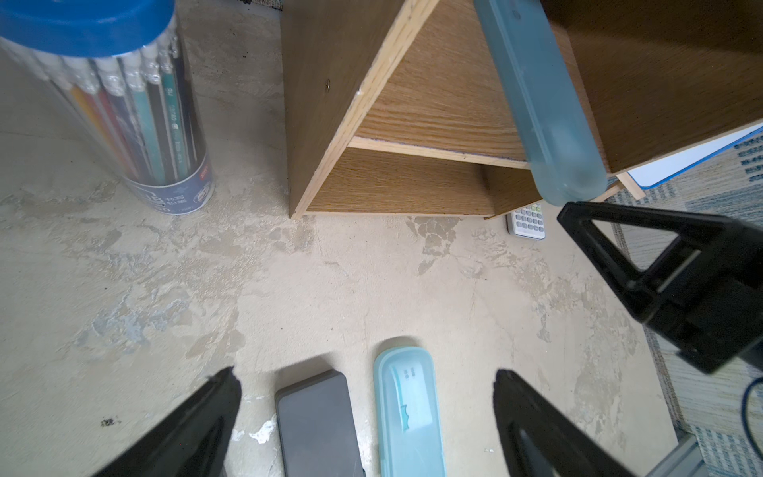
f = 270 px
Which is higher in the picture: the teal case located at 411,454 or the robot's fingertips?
The robot's fingertips are higher in the picture.

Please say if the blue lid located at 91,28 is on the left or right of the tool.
Looks like left.

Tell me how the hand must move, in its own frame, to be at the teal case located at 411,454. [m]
Measured from the fingertips in the gripper frame, the teal case located at 411,454 lies 0.045 m right, 0.239 m down and 0.091 m forward.

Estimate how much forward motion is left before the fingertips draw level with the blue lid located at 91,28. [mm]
Something like 51 mm.

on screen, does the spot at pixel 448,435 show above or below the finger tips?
The spot at pixel 448,435 appears below the finger tips in the image.

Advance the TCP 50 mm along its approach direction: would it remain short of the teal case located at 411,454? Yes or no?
Yes

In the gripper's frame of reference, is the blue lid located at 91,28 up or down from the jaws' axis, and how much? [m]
In the end effector's frame, the vertical correction needed to align with the blue lid located at 91,28 is 0.106 m up.

